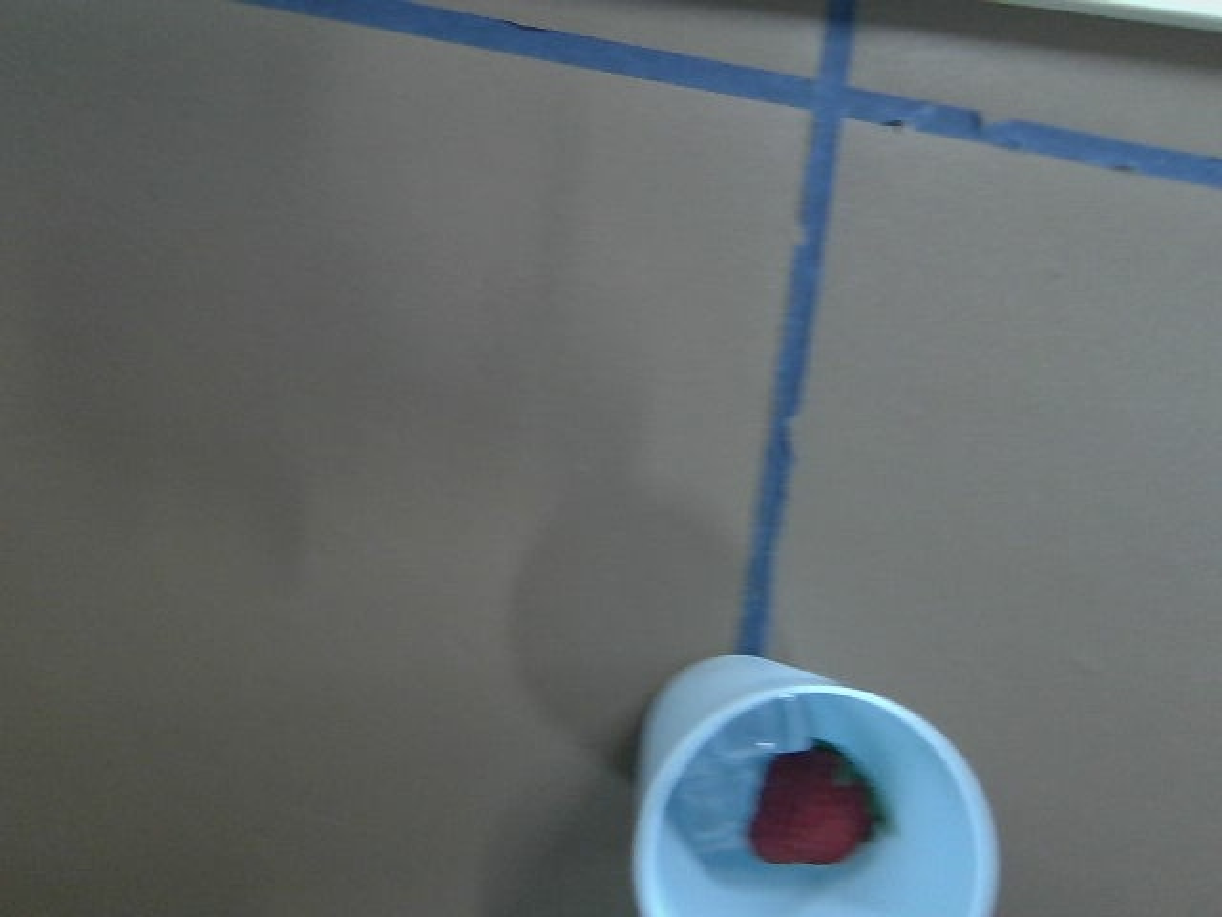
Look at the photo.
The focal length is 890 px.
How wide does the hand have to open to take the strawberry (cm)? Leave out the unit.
3.3
